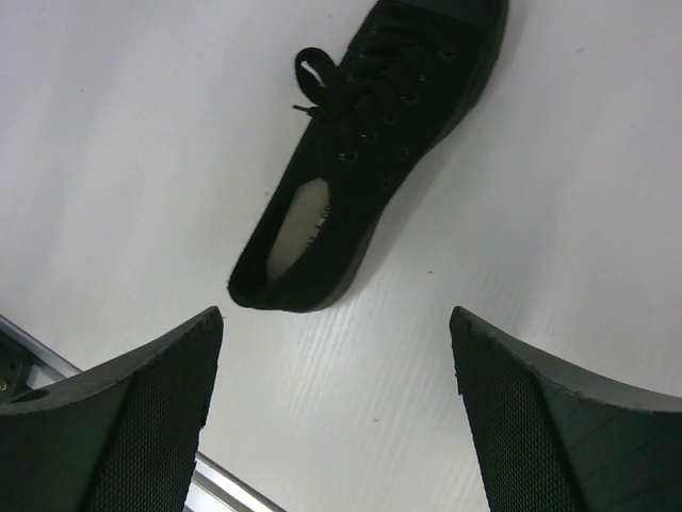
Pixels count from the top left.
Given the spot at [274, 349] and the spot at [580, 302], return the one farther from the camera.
spot at [274, 349]
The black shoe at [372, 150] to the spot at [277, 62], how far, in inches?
5.3
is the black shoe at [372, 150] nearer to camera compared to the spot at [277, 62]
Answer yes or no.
yes
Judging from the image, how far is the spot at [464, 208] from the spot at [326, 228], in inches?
3.6
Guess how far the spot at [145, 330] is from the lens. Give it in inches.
13.5
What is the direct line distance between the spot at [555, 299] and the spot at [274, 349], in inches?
7.4
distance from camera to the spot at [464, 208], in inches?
10.3
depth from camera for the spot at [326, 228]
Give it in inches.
9.4
